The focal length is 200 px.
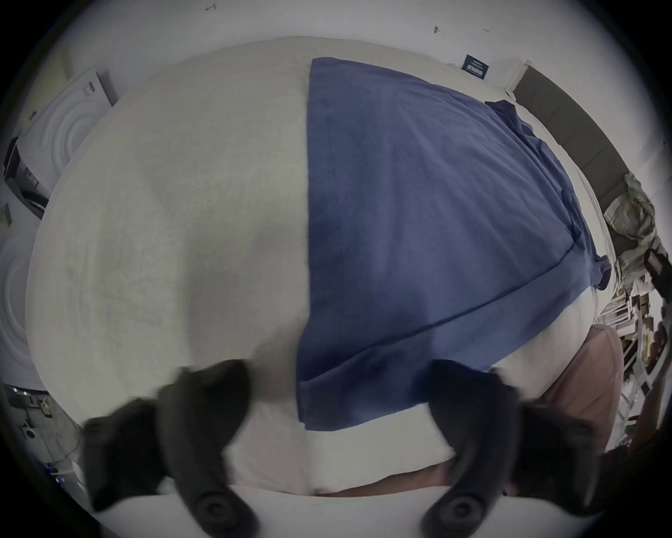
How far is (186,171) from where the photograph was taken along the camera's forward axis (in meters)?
0.135

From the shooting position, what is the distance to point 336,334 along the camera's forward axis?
0.111 metres

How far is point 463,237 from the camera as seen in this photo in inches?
5.48

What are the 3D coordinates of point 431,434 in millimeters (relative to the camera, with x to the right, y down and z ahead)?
(70, 122, 103)

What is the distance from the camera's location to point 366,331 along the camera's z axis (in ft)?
0.369

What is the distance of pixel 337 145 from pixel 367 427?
0.220 m

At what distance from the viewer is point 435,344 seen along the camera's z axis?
0.350 ft

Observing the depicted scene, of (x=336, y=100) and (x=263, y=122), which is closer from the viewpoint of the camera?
(x=263, y=122)

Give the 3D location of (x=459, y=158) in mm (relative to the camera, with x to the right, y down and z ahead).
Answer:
(133, -121, 168)

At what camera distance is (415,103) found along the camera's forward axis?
20.2cm

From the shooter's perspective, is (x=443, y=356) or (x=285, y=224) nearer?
(x=443, y=356)

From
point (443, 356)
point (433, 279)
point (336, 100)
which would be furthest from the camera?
point (336, 100)

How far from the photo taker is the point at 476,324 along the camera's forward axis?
0.387ft

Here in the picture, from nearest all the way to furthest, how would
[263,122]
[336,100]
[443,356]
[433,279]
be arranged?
1. [443,356]
2. [433,279]
3. [263,122]
4. [336,100]

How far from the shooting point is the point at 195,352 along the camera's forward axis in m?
0.101

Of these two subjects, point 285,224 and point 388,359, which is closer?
point 388,359

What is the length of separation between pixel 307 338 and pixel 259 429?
7.3cm

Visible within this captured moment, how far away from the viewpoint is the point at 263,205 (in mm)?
132

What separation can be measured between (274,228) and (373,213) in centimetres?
6.9

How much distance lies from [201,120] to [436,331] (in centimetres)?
31.7

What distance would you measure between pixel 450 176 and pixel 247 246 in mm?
186

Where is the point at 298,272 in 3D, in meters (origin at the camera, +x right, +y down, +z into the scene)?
(-0.024, 0.002, 0.122)

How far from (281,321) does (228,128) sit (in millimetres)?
200
